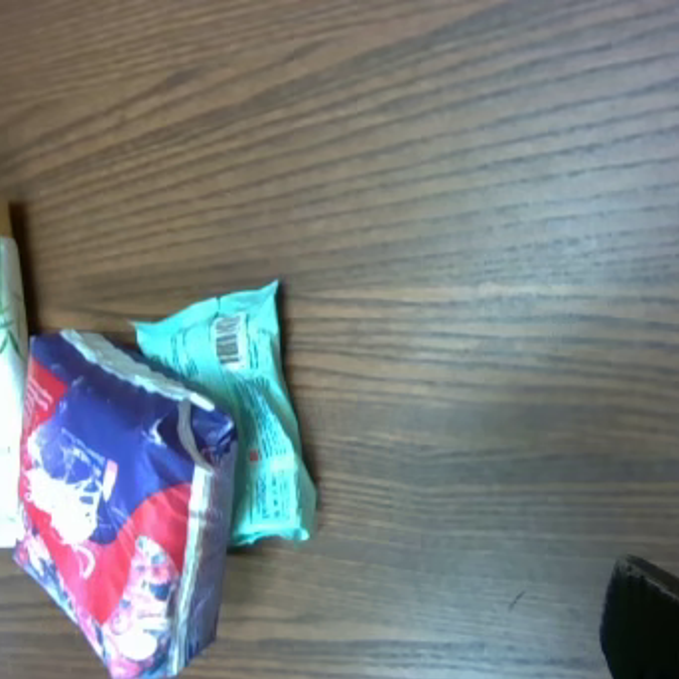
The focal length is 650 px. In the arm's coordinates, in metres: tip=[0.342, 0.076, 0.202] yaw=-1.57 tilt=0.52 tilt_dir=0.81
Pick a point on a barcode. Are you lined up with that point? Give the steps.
Barcode: pixel (229, 326)
Where the gripper would land: (470, 398)
Error right in the image ≈ -0.109 m
Error up in the image ≈ 0.030 m
Image right, in the arm's axes = (cos(yaw), sin(yaw)) = (cos(-1.57), sin(-1.57)) = (0.001, -1.000)
Image up, in the arm's axes = (-sin(yaw), cos(yaw)) = (1.000, 0.001)
Move = error right · image right + error up · image up = -0.109 · (0.001, -1.000) + 0.030 · (1.000, 0.001) = (0.030, 0.109) m
Target = tip + move = (0.342, 0.076) + (0.030, 0.109) = (0.372, 0.185) m
Length of the move = √(0.030² + 0.109²) = 0.113 m
Lined up (within 0.02 m)? 0.113 ≥ 0.02, so no
